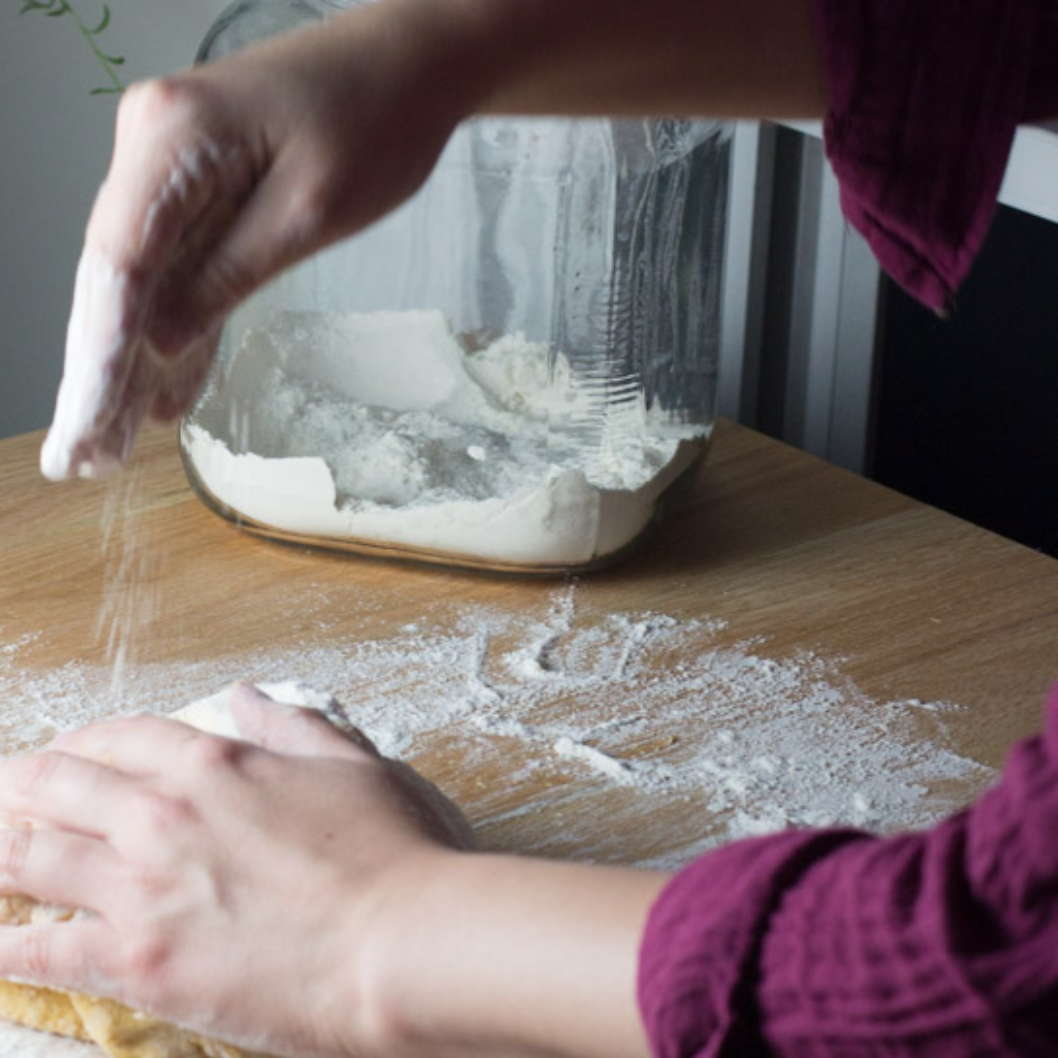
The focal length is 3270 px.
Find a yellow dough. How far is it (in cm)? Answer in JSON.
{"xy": [109, 1012], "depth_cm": 97.3}
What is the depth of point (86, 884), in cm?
97.8
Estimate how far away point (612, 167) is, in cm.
121.6
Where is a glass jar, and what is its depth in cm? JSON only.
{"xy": [474, 280], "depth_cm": 123.4}
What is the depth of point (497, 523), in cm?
122.0
